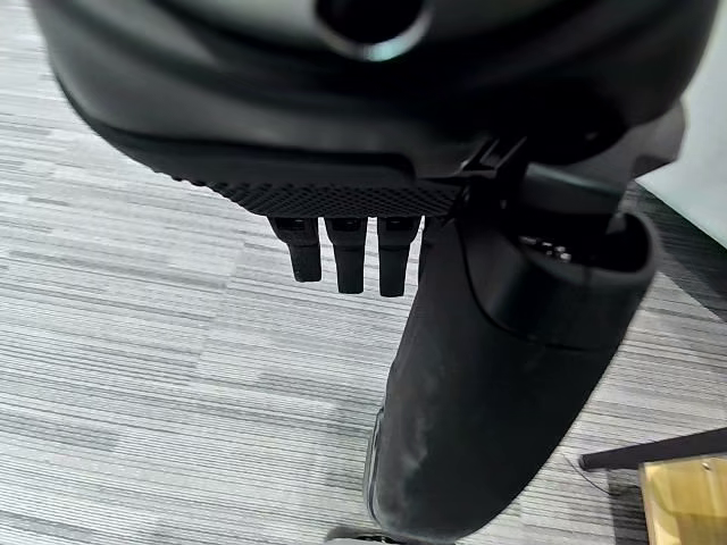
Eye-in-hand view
**For this image, determine the depth of the spot at <88, 149>. Tell me briefly.**
I'd estimate 722 mm.

**What's the depth of the spot at <81, 147> in this frame? Tell me briefly.**
The camera is 724 mm from the spot at <81, 147>.

**between the spot at <682, 421> and the spot at <437, 270> which is further from camera
Tell me briefly.**
The spot at <682, 421> is the farther one.

**What's the distance from my viewpoint to the spot at <299, 404>? Tell me briefly.**
528 mm.

**Guess how far the spot at <385, 183> is from the lens. Tell me briefly.**
About 68 mm.

**From the camera, how far is the spot at <190, 137>? Tell me briefly.**
56 mm, roughly.

**Using depth, how far is the spot at <88, 149> from the spot at <190, 137>? Tell me briefly.**
The distance is about 914 mm.

